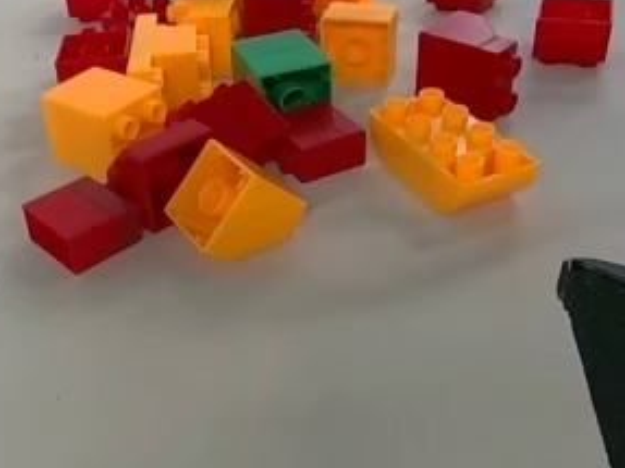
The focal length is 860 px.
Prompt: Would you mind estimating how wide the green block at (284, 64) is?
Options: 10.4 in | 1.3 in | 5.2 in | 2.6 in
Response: 1.3 in

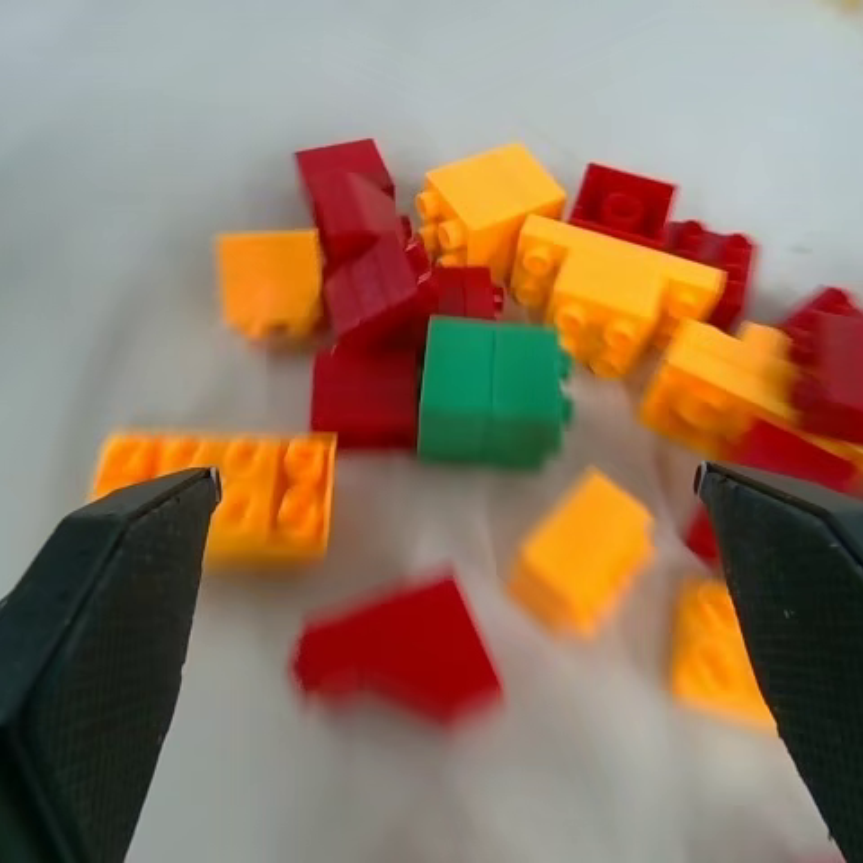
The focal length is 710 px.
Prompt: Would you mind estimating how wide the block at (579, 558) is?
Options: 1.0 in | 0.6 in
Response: 1.0 in

